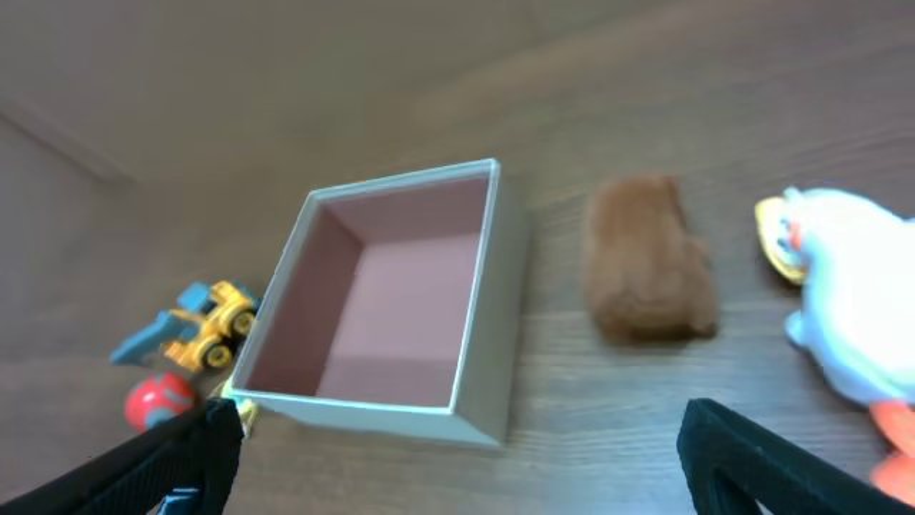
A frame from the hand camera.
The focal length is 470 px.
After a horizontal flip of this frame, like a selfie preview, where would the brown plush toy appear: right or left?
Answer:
Left.
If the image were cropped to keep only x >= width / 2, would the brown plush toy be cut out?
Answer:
No.
